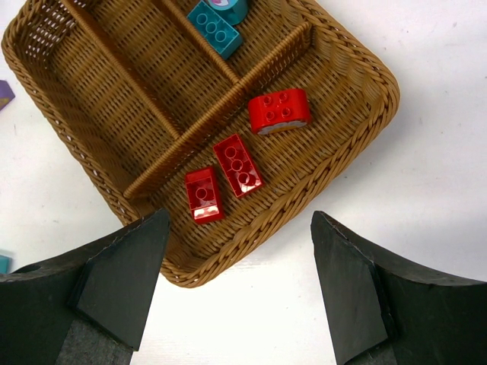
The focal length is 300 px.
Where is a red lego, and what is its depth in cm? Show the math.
Location: (283, 110)
Endpoints: (250, 117), (308, 105)
Size in the image = sqrt((308 - 250)^2 + (117 - 105)^2) = 59 px
Physical size: about 6.0 cm
Depth = focal length * physical size / size in the image = 300 * 6.0 / 59 = 30.5 cm
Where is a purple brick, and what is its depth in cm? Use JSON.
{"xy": [7, 95], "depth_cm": 43.0}
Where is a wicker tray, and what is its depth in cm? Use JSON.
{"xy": [125, 71], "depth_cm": 32.8}
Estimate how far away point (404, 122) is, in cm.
31.9
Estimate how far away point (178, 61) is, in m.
0.369
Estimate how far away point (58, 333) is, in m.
0.067
